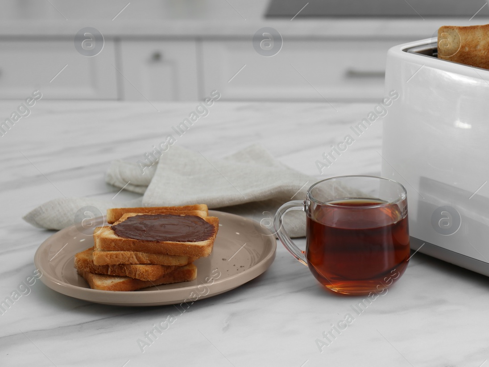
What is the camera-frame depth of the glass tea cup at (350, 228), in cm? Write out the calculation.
Edges: (274, 228), (408, 228)
Real span across the line of sight ≈ 11.4 cm
Span in the image = 408 - 274 = 134 px
Focal length ≈ 1840 px
Depth = focal length × real span / span in the image = 1840 × 11.4 / 134 = 156.5 cm
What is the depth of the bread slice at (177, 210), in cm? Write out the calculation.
Edges: (106, 216), (208, 209)
Real span across the line of sight ≈ 9.1 cm
Span in the image = √((208 - 106)² + (216 - 209)²) = 102 px
Depth = focal length × real span / span in the image = 1840 × 9.1 / 102 = 164.2 cm
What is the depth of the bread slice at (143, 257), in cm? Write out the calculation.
Edges: (92, 253), (192, 261)
Real span across the line of sight ≈ 8.5 cm
Span in the image = √((192 - 92)² + (261 - 253)²) = 100 px
Depth = focal length × real span / span in the image = 1840 × 8.5 / 100 = 156.4 cm
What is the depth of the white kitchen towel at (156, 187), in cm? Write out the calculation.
Edges: (29, 213), (316, 179)
Real span across the line of sight ≈ 27.8 cm
Span in the image = √((316 - 29)² + (213 - 179)²) = 289 px
Depth = focal length × real span / span in the image = 1840 × 27.8 / 289 = 177.0 cm
